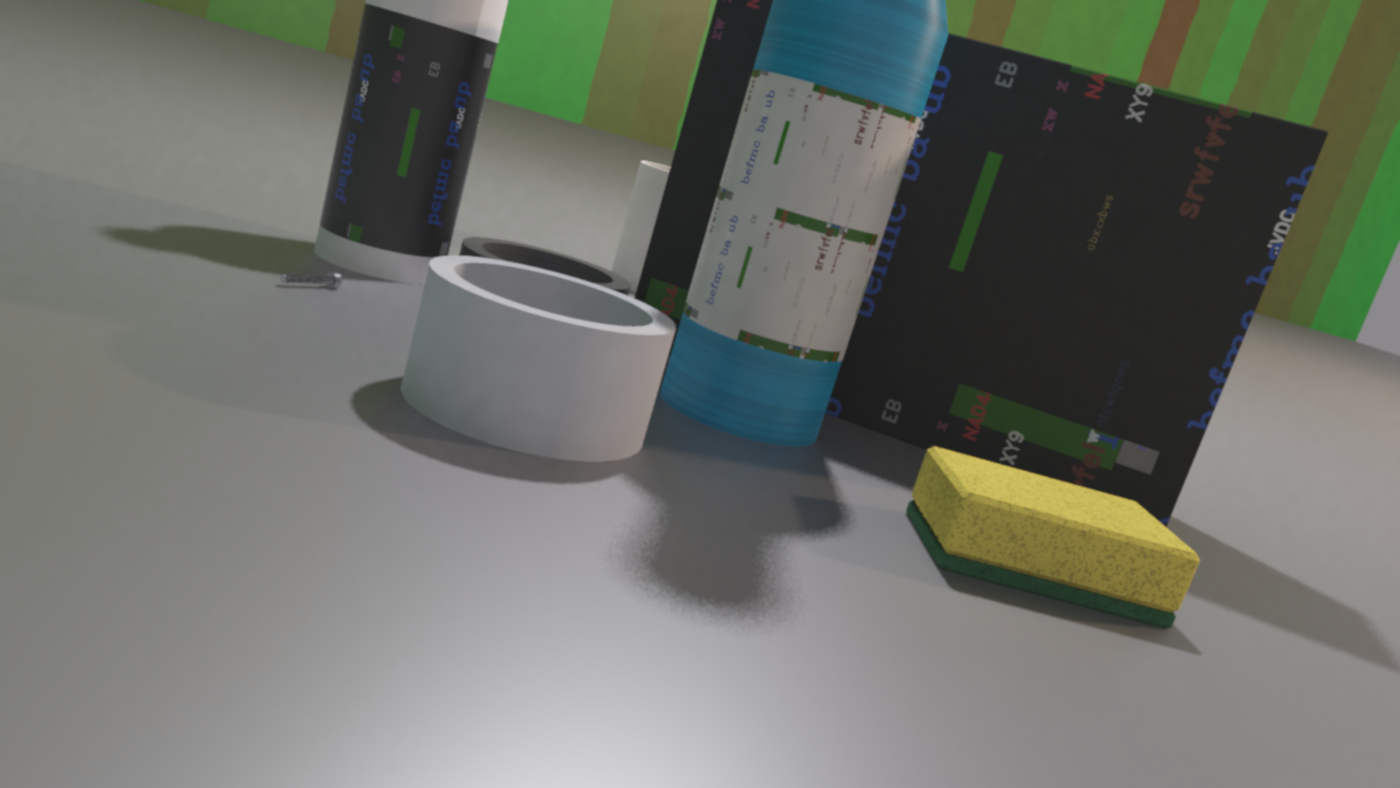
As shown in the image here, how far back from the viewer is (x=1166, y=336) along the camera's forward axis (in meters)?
0.522

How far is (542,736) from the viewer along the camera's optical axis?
8.89 inches

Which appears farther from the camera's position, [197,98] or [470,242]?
[197,98]

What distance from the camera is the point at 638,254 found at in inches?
30.28

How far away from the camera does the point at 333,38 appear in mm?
3198

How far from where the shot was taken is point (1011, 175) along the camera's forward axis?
1.754 ft

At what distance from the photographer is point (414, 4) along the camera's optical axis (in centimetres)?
55.3

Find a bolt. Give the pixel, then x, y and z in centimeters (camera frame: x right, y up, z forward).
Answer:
(328, 280), at (-17.5, 5.3, 53.1)

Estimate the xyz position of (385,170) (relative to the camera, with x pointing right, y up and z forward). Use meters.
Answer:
(-0.160, 0.113, 0.572)

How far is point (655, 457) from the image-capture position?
425 mm

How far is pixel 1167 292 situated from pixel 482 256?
0.341 m

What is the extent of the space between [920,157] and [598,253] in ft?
1.320

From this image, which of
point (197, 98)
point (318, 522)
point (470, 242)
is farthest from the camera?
point (197, 98)

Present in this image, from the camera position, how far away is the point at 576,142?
7.933ft

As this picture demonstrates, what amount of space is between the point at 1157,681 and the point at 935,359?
0.234 metres

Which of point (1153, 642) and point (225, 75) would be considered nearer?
point (1153, 642)

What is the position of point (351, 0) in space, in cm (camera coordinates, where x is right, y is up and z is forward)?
(-98.5, 111.2, 318.3)

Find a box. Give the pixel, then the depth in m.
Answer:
(1033,259), 0.537 m

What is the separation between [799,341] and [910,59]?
0.123m
